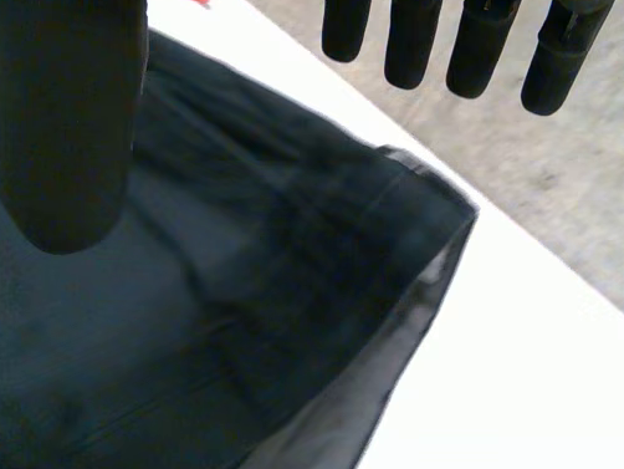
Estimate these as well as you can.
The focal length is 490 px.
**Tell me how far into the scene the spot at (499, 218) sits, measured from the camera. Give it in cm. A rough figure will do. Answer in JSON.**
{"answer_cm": 65}

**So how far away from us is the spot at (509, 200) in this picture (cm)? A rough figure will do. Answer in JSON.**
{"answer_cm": 67}

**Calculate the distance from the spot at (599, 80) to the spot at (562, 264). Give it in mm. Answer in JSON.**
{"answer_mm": 237}

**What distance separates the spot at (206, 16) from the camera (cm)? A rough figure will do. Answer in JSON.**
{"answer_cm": 66}

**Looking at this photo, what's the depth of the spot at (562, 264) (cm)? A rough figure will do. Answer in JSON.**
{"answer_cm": 63}

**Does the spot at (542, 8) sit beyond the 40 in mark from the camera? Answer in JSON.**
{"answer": false}

